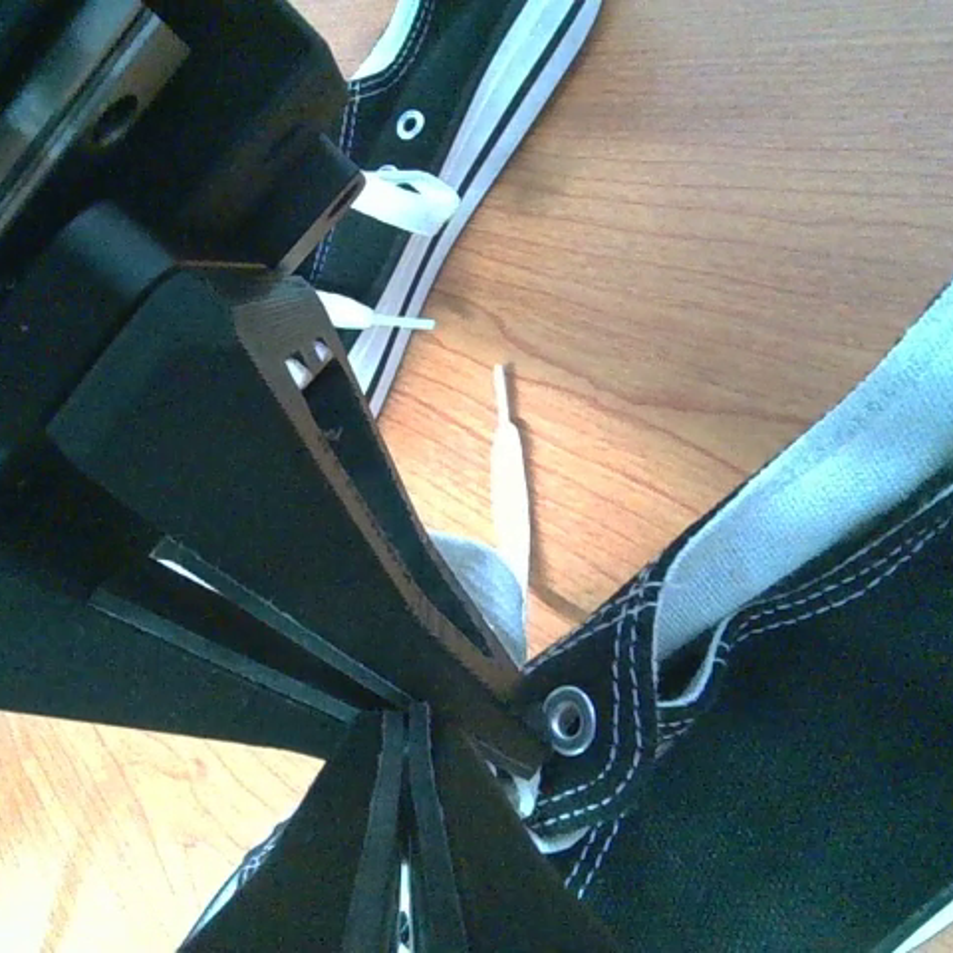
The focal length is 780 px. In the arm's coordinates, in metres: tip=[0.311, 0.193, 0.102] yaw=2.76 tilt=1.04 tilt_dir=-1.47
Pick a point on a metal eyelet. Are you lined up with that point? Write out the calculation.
Metal eyelet: pixel (568, 709)
Where the gripper would land if it went straight down: (620, 775)
Error right in the image ≈ 0.006 m (measured in the arm's xy plane; from this camera angle, the point appears left of the landing spot)
Error up in the image ≈ 0.008 m
Image right, in the arm's axes = (cos(yaw), sin(yaw)) = (cos(2.76), sin(2.76)) = (-0.928, 0.372)
Image up, in the arm's axes = (-sin(yaw), cos(yaw)) = (-0.372, -0.928)
Move = error right · image right + error up · image up = 0.006 · (-0.928, 0.372) + 0.008 · (-0.372, -0.928) = (-0.009, -0.005) m
Target = tip + move = (0.311, 0.193) + (-0.009, -0.005) = (0.302, 0.188) m
Distance to move = √((-0.009)² + (-0.005)²) = 0.010 m
Lined up (within 0.02 m)? 0.010 < 0.02, so yes
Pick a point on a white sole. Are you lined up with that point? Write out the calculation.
White sole: pixel (380, 348)
Where the gripper would land if it went straight down: (620, 775)
Error right in the image ≈ -0.070 m
Error up in the image ≈ 0.125 m
Image right, in the arm's axes = (cos(yaw), sin(yaw)) = (cos(2.76), sin(2.76)) = (-0.928, 0.372)
Image up, in the arm's axes = (-sin(yaw), cos(yaw)) = (-0.372, -0.928)
Move = error right · image right + error up · image up = -0.070 · (-0.928, 0.372) + 0.125 · (-0.372, -0.928) = (0.018, -0.142) m
Target = tip + move = (0.311, 0.193) + (0.018, -0.142) = (0.329, 0.051) m
Distance to move = √(0.018² + (-0.142)²) = 0.143 m
Lined up (within 0.02 m)? 0.143 ≥ 0.02, so no
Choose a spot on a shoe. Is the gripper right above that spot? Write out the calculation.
Shoe: pixel (459, 78)
Where the gripper would land if it went straight down: (620, 775)
Error right in the image ≈ -0.024 m
Error up in the image ≈ 0.190 m
Image right, in the arm's axes = (cos(yaw), sin(yaw)) = (cos(2.76), sin(2.76)) = (-0.928, 0.372)
Image up, in the arm's axes = (-sin(yaw), cos(yaw)) = (-0.372, -0.928)
Move = error right · image right + error up · image up = -0.024 · (-0.928, 0.372) + 0.190 · (-0.372, -0.928) = (-0.048, -0.185) m
Target = tip + move = (0.311, 0.193) + (-0.048, -0.185) = (0.263, 0.008) m
Distance to move = √((-0.048)² + (-0.185)²) = 0.191 m
Lined up (within 0.02 m)? 0.191 ≥ 0.02, so no
